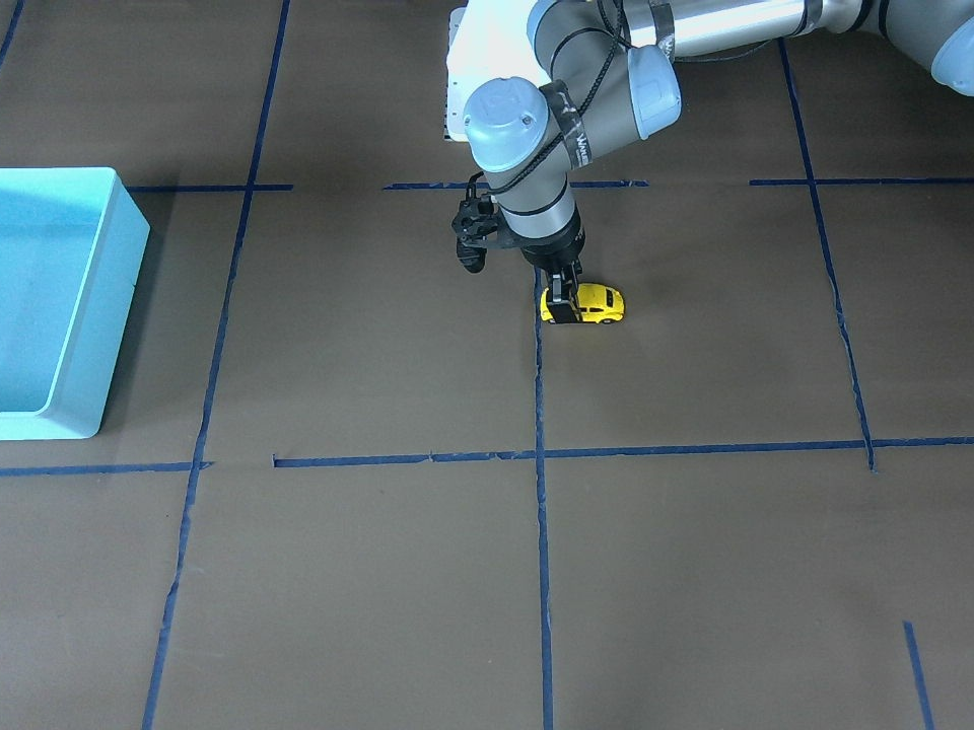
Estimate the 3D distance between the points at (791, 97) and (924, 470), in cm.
59.6
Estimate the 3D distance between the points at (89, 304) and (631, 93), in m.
0.656
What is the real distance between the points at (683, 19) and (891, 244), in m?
0.454
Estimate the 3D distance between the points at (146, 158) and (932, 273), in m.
1.105
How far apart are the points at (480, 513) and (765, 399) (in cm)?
37.5
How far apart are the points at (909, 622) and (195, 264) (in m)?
0.977
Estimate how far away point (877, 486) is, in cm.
83.9
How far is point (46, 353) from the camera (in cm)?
85.0
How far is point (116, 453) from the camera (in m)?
0.811
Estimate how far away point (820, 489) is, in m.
0.833
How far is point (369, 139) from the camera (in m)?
1.018
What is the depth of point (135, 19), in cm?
108.6
